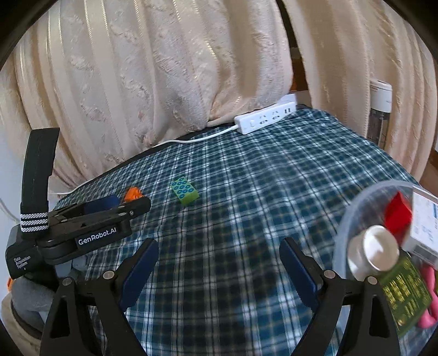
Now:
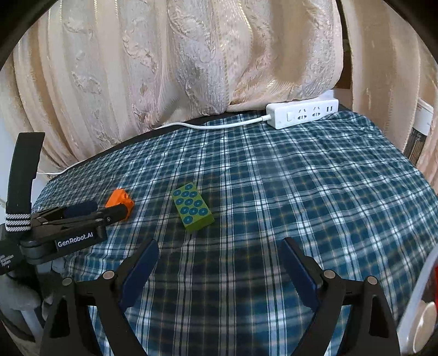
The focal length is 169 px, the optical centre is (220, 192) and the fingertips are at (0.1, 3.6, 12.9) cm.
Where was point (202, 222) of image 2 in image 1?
[191, 196]
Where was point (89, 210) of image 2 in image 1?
[110, 204]
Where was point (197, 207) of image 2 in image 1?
[187, 188]
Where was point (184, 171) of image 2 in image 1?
[178, 172]
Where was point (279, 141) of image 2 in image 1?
[244, 142]
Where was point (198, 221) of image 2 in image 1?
[188, 196]
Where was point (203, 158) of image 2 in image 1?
[190, 162]
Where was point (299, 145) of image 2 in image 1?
[259, 142]
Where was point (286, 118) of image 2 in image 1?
[250, 125]
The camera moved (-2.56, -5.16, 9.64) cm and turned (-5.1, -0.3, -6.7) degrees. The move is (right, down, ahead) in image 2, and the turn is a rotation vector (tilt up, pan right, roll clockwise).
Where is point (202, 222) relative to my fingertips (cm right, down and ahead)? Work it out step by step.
Match in image 1: (191, 196)
Lens distortion: small
Corrected for the turn = (191, 196) rotated by (5.1, 0.3, 6.7) degrees = (192, 178)
Parallax in y = 178 - 222 = -44 px
Pixels from centre = 178 - 192 = -14 px
Depth = (focal length * move down - pixels from centre * move ahead) / parallax = (169 * (-5.16) - (-14) * 9.64) / (-44) = (-872.04 - (-134.96)) / (-44) = -737.08 / (-44) = 16.8 cm
Right of the camera = (x - centre x) * depth / focal length = (202 - 220) * 16.8 / 169 = -1.8 cm
Down from the camera = (y - centre y) * depth / focal length = (222 - 192) * 16.8 / 169 = 3.0 cm
From the fingertips = (right, down, depth) - fingertips = (-1.8, 3.0, 16.8) - (0.1, 3.6, 12.9) = (-1.9, -0.6, 3.9) cm
Between the fingers? no
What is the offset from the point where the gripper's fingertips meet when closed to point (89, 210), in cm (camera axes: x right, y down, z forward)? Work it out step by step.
Match in image 1: (110, 204)
Lens distortion: too large to triangulate
Estimated depth ≈ 18.5 cm
Right of the camera ≈ -18.5 cm
Down from the camera ≈ 2.5 cm
From the fingertips = (right, down, depth) - fingertips = (-18.5, 2.5, 18.5) - (0.1, 3.6, 12.9) = (-18.6, -1.1, 5.6) cm
Between the fingers? no
